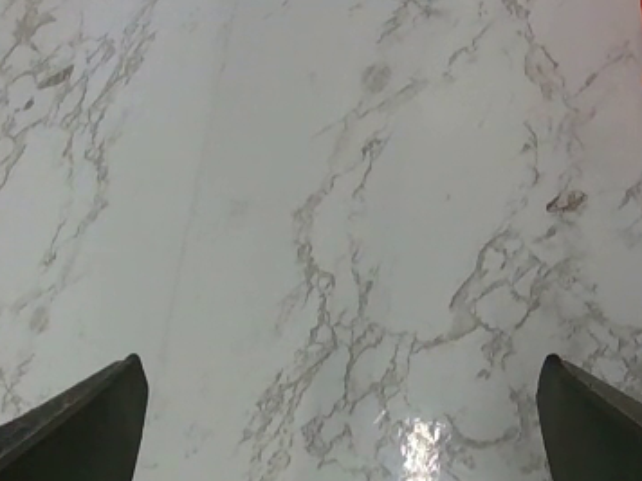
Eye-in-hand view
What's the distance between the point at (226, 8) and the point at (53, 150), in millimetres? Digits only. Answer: 117
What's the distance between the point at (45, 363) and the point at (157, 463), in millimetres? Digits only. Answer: 84
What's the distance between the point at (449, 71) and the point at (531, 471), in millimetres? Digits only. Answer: 150
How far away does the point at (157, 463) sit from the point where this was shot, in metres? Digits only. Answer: 0.281
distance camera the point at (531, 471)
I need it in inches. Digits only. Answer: 8.4
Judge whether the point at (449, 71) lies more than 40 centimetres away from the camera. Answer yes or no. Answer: No.
